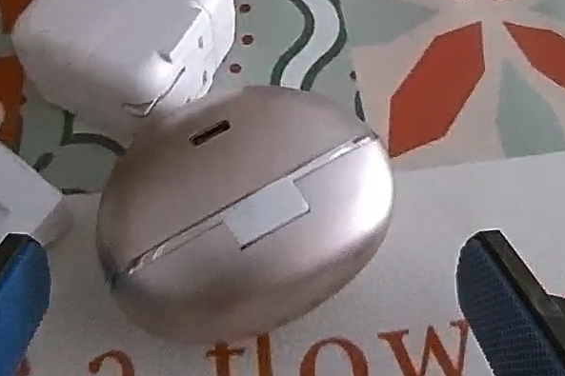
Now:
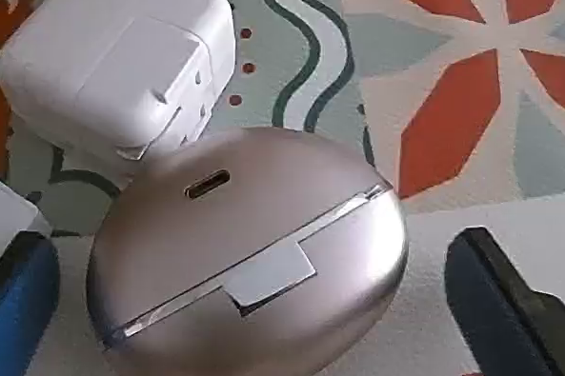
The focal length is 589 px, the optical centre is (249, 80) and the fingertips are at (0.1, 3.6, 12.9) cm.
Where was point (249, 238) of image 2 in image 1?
[248, 178]
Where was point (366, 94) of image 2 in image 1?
[357, 62]
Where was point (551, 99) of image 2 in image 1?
[533, 68]
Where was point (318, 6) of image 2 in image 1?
out of view
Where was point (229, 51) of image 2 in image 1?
[229, 20]
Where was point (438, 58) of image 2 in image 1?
[425, 30]
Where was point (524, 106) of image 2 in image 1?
[507, 74]
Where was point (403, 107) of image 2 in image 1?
[392, 74]
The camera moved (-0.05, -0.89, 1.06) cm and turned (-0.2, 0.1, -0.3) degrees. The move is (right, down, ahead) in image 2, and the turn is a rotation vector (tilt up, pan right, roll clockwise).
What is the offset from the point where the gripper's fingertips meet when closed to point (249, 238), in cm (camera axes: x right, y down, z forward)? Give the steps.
Match in image 1: (248, 178)
Lens distortion: small
Corrected for the turn = (248, 178) rotated by (0.2, -0.1, 0.3) degrees = (246, 176)
Shift in y = 176 − 238 = -62 px
Pixels from centre = 176 − 80 = 96 px
Depth = (focal length × move down − pixels from centre × move ahead) ÷ shift = (589 × (-0.89) − 96 × 1.06) ÷ (-62) = (-524.21 − 101.76) ÷ (-62) = -625.97 ÷ (-62) = 10.1 cm
Right of the camera = (x − centre x) × depth ÷ focal length = (249 − 249) × 10.1 ÷ 589 = 0.0 cm
Down from the camera = (y − centre y) × depth ÷ focal length = (238 − 80) × 10.1 ÷ 589 = 2.7 cm
Offset = (right, down, depth) − fingertips = (0.0, 2.7, 10.1) − (0.1, 3.6, 12.9) = (-0.1, -0.9, -2.8) cm
Would closing now pinch that exact spot? maybe
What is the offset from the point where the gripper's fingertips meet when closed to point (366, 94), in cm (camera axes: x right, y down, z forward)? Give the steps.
Match in image 1: (357, 62)
Lens distortion: small
Corrected for the turn = (357, 62) rotated by (0.2, -0.1, 0.3) degrees = (356, 61)
Shift in y = 61 − 94 = -33 px
Pixels from centre = 61 − 80 = -19 px
Depth = (focal length × move down − pixels from centre × move ahead) ÷ shift = (589 × (-0.89) − (-19) × 1.06) ÷ (-33) = (-524.21 − (-20.14)) ÷ (-33) = -504.07 ÷ (-33) = 15.3 cm
Right of the camera = (x − centre x) × depth ÷ focal length = (366 − 249) × 15.3 ÷ 589 = 3.0 cm
Down from the camera = (y − centre y) × depth ÷ focal length = (94 − 80) × 15.3 ÷ 589 = 0.4 cm
Offset = (right, down, depth) − fingertips = (3.0, 0.4, 15.3) − (0.1, 3.6, 12.9) = (2.9, -3.2, 2.4) cm
Would closing now pinch that exact spot? no
